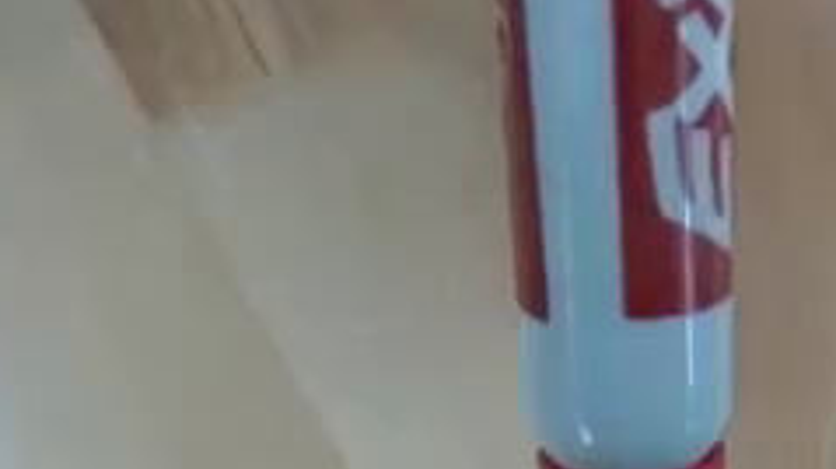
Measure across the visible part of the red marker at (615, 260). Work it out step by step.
Actual span ≈ 1.6 cm
Edge pixels: (515, 260), (732, 260)
Span in the image = 732 − 515 = 217 px
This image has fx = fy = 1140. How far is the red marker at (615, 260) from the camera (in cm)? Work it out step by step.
Distance from the camera = focal length × actual span ÷ span in the image = 1140 × 1.6 ÷ 217 = 8.4 cm
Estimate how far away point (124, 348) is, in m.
0.133
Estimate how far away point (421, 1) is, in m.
0.113
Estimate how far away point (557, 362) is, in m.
0.086
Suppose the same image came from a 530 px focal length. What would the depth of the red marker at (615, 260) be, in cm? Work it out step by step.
Distance from the camera = focal length × actual span ÷ span in the image = 530 × 1.6 ÷ 217 = 3.9 cm
